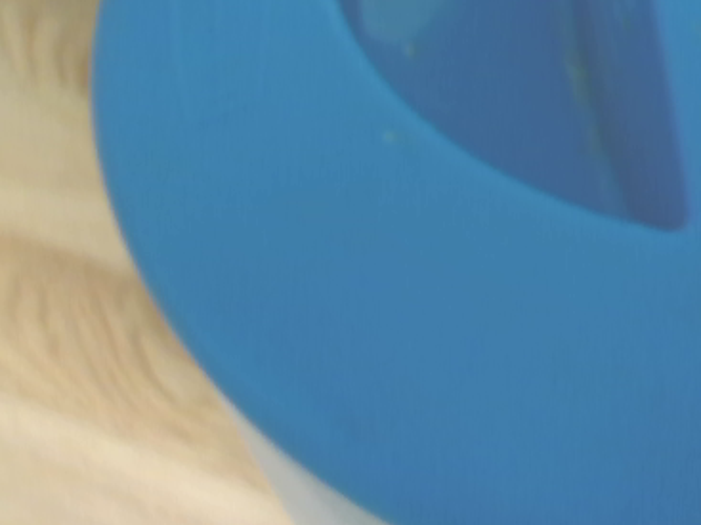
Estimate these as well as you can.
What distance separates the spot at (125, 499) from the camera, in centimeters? 37.7 cm.
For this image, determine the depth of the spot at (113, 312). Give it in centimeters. 39.1 cm.
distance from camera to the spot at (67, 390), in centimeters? 38.4 cm.
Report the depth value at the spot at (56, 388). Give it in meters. 0.383 m.
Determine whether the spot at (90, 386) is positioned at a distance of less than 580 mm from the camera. Yes.
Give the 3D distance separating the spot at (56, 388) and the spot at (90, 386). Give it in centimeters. 1.1 cm.
